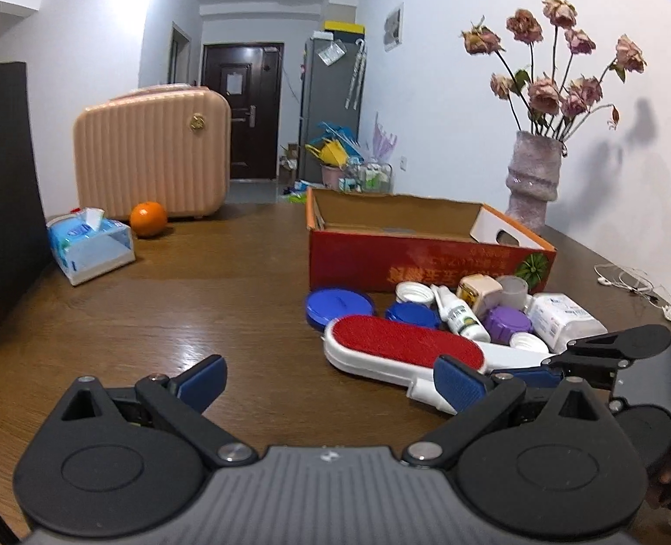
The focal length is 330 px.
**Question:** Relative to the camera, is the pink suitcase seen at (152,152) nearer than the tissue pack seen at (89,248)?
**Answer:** Nope

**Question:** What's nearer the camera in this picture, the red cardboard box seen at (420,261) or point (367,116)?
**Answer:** The red cardboard box seen at (420,261)

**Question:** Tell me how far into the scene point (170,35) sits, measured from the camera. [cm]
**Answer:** Approximately 237.6 cm

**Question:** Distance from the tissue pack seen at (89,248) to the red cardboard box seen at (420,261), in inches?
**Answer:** Approximately 15.8 in

